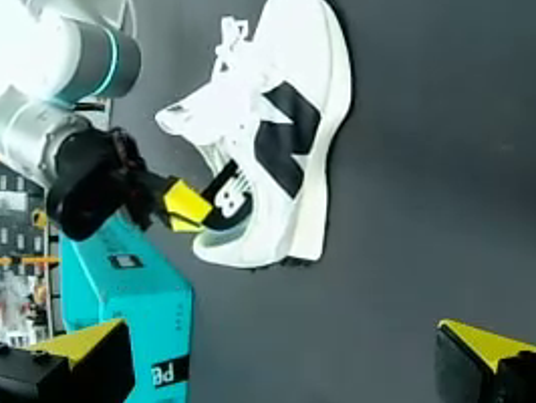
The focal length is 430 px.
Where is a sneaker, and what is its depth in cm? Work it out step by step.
Position in the image: (273, 107)
Opposite edges: (167, 106), (334, 138)
Apparent size = sqrt((334 - 167)^2 + (138 - 106)^2) = 170 px
Physical size ≈ 15.8 cm
Depth = focal length * physical size / apparent size = 430 * 15.8 / 170 = 40.0 cm
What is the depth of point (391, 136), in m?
0.365
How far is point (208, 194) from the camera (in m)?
0.393
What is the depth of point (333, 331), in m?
0.411
